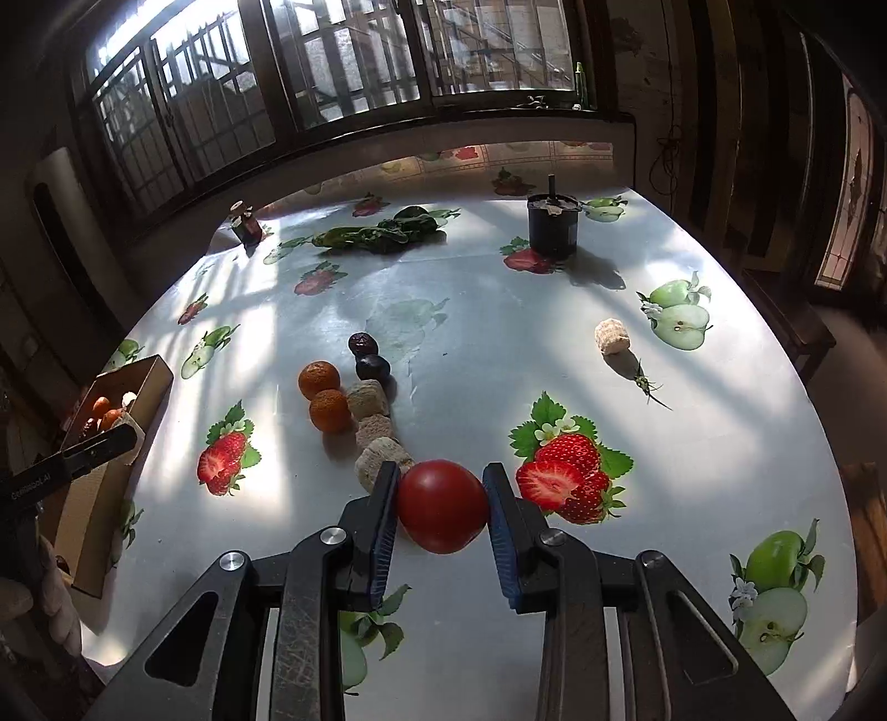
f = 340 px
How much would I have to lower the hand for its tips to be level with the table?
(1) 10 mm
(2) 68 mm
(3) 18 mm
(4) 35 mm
2
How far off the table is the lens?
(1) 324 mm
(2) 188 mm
2
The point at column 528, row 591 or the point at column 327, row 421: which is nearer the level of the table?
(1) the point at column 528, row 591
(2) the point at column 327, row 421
2
